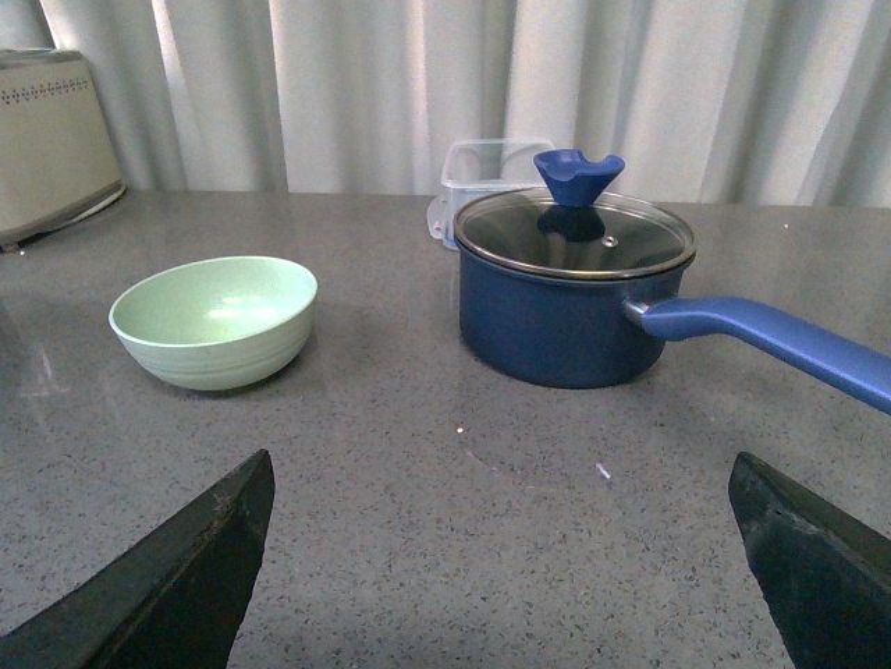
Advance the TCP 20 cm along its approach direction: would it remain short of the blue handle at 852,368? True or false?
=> False
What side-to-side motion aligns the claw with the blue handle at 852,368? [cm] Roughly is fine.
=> 17 cm right
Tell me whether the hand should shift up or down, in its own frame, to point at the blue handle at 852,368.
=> Down
